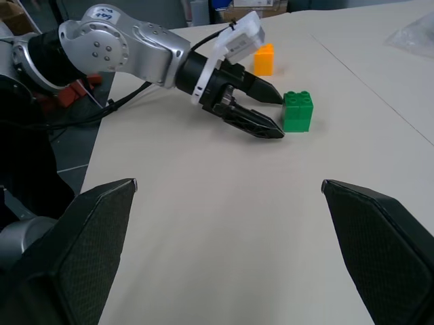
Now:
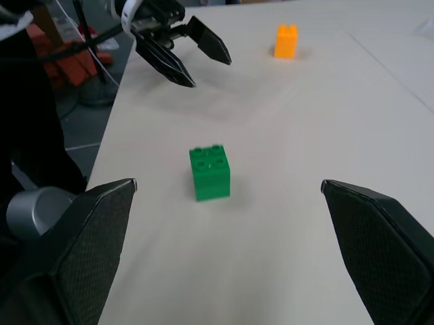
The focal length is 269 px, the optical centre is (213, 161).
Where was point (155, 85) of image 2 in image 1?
[138, 110]
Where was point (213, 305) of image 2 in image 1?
out of view
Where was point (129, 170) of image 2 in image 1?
hidden
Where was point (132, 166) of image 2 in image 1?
hidden
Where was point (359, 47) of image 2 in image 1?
[335, 60]
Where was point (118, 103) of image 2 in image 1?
[102, 131]
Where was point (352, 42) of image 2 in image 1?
[328, 56]
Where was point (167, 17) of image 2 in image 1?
moved
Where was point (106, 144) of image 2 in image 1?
[91, 173]
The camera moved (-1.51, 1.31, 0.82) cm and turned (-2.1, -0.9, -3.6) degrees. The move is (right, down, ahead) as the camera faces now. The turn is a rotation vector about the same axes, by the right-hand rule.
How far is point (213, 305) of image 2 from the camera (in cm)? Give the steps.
In image 1: out of view, so can't triangulate
Estimated depth: about 17.1 cm
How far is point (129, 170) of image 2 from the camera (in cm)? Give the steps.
In image 1: hidden, so can't triangulate
Estimated depth: about 26.9 cm
